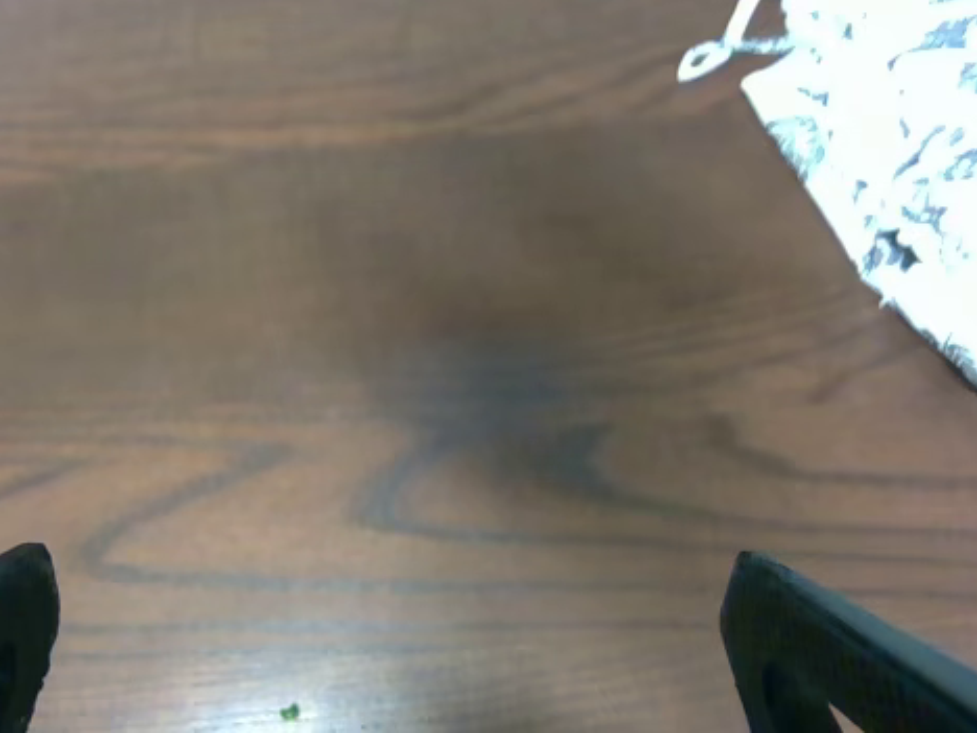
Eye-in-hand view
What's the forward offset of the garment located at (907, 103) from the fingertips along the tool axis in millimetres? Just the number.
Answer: 302
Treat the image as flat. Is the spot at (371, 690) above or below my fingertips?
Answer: below
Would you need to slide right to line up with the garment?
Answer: yes
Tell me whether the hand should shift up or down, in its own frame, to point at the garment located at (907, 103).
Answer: up
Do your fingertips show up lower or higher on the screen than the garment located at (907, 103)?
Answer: lower
